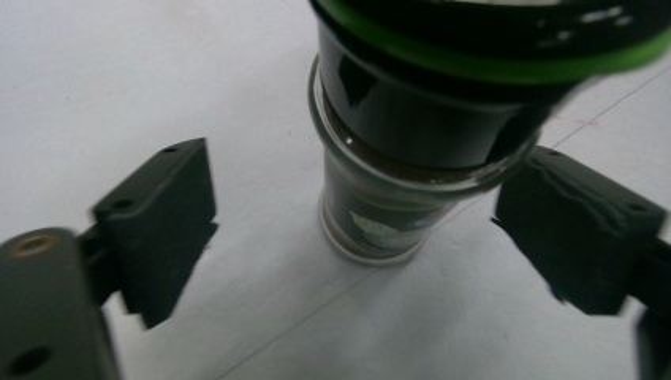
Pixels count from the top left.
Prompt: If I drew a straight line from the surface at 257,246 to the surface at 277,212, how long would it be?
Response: 1.5 cm

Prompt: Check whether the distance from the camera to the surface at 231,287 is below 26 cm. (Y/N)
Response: Y

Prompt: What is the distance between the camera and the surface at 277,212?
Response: 13.4 cm

